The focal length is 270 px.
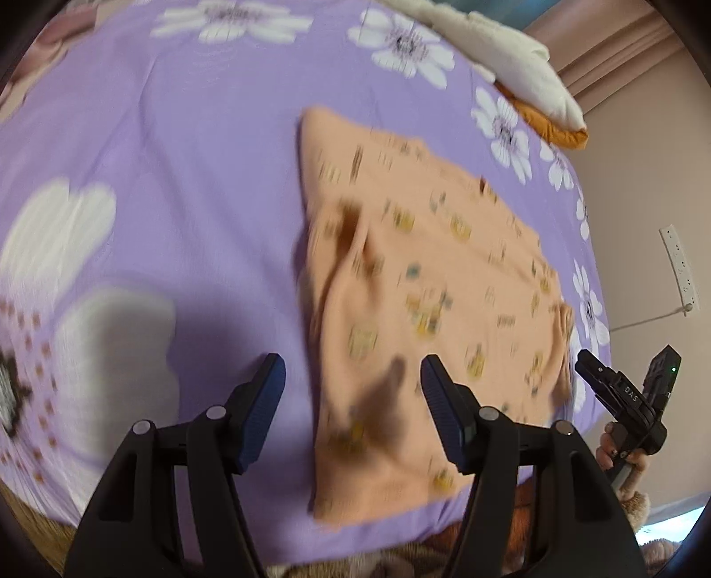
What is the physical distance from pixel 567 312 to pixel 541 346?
0.08 m

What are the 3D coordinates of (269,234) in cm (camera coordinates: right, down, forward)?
(-4.9, -3.2, 14.6)

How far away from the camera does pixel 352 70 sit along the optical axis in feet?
0.91

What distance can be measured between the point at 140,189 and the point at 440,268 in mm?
203

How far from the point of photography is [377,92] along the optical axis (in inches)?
10.96

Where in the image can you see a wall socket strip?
(678, 266)

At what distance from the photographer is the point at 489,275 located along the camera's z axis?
8.98 inches

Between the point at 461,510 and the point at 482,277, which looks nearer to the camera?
the point at 461,510

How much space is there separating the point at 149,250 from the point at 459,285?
0.20 meters

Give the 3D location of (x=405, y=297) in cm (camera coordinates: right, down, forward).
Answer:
(2.9, 0.4, 15.9)

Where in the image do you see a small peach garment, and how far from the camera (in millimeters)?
(413, 284), 167 millimeters

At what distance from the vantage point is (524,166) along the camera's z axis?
49.1 centimetres

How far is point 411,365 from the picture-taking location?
5.76 inches

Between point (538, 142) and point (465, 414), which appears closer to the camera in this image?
point (465, 414)

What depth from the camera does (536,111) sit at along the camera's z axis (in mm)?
512

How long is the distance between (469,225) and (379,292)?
14.4 cm

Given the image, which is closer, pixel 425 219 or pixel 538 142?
pixel 425 219

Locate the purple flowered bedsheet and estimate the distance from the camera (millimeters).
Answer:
[177, 178], 125 millimeters

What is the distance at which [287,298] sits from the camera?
139 mm

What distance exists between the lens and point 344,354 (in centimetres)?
13.0
